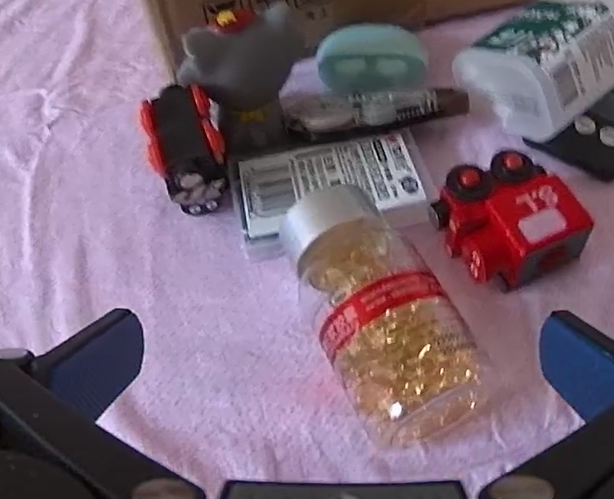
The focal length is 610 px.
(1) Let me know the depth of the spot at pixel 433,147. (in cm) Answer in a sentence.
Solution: The camera is separated from the spot at pixel 433,147 by 28.1 cm.
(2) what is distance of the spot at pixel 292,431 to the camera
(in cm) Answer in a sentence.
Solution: In camera coordinates, the spot at pixel 292,431 has a depth of 20.9 cm.
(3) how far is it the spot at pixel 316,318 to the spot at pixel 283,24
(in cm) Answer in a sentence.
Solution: The spot at pixel 316,318 and the spot at pixel 283,24 sit about 12.4 cm from each other.
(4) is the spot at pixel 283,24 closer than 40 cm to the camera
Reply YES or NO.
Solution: YES
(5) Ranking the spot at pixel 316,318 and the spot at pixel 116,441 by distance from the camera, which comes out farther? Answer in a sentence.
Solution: Ranking the spot at pixel 316,318 and the spot at pixel 116,441 by depth, the farther comes out as the spot at pixel 316,318.
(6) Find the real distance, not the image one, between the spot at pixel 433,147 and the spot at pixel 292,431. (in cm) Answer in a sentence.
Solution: The distance of the spot at pixel 433,147 from the spot at pixel 292,431 is about 14.9 cm.
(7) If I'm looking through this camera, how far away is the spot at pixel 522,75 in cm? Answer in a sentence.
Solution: The spot at pixel 522,75 sits 23.7 cm from the camera.
